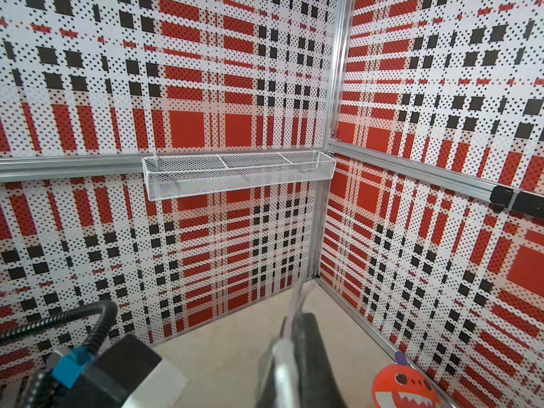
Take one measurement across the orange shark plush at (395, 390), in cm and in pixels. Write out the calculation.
Actual size ≈ 12.1 cm
Edges: (372, 390), (435, 390)
Apparent size = 435 - 372 = 63 px
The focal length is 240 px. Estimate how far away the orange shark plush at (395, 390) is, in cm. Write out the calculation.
Depth = focal length × actual size / apparent size = 240 × 12.1 / 63 = 46.1 cm
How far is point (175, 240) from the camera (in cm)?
58.5
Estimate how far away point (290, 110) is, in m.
0.648
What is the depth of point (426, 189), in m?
0.537
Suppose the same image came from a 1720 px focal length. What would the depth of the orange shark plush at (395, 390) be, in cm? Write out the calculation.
Depth = focal length × actual size / apparent size = 1720 × 12.1 / 63 = 330.3 cm
